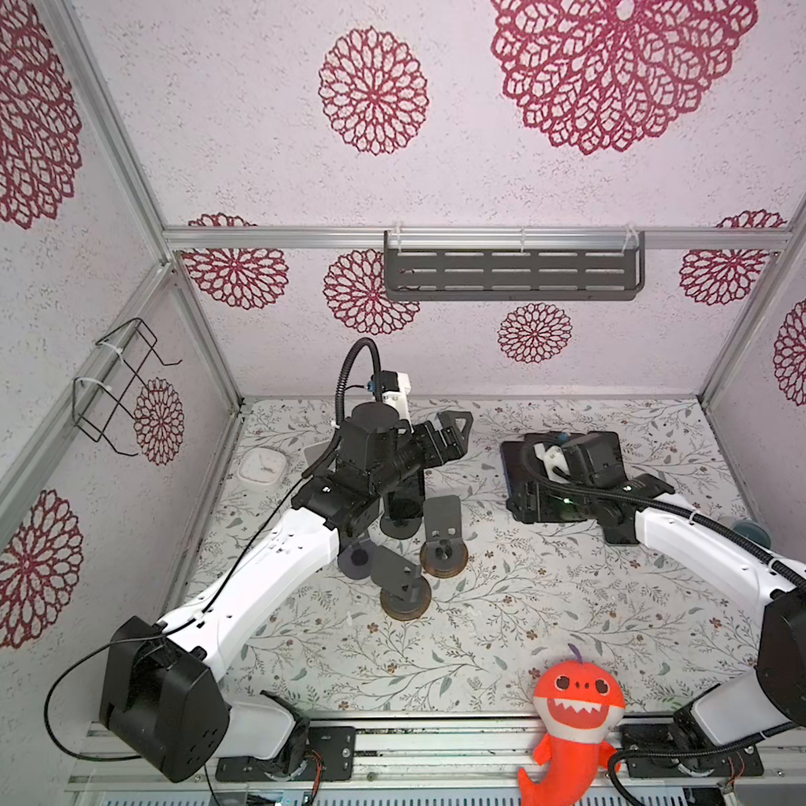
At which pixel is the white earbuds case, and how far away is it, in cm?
(262, 464), 106.7 cm
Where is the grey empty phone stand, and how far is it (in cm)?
(355, 563), 95.6 cm
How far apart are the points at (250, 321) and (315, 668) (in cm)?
73.5
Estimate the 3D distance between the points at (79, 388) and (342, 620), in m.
0.553
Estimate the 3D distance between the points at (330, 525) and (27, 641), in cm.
48.9
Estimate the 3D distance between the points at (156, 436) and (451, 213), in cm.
70.7
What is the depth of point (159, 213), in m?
0.917
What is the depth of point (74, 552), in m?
0.755
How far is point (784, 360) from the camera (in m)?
1.017
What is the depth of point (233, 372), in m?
1.222
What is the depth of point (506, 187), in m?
0.894
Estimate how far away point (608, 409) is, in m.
1.229
